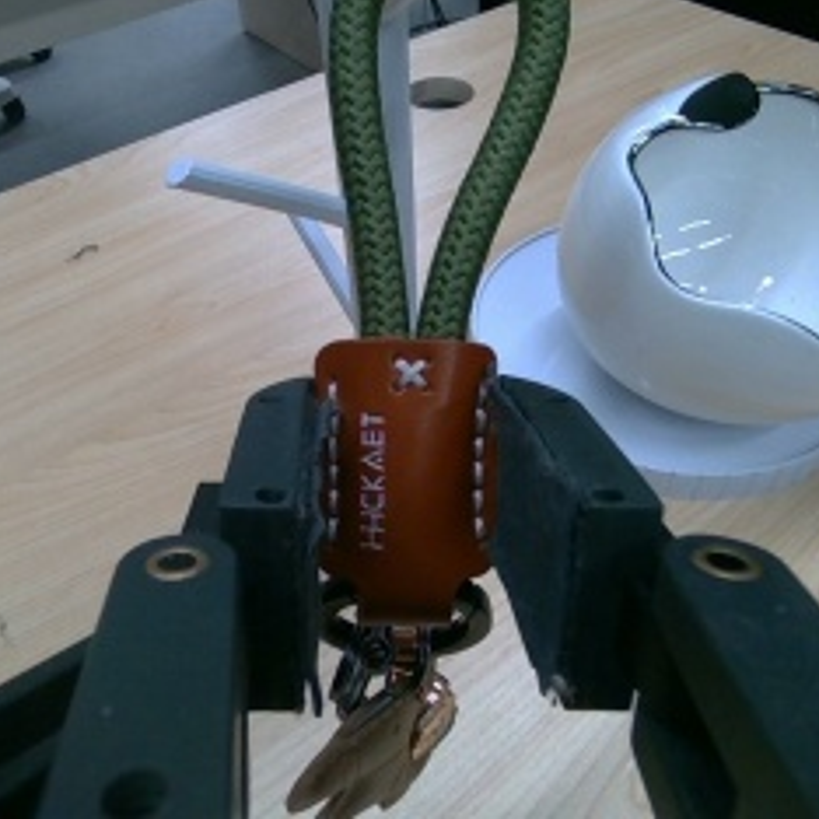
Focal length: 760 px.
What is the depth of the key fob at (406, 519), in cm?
9.7
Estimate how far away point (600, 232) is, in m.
0.27
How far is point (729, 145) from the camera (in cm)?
30.8
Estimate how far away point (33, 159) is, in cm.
163.4
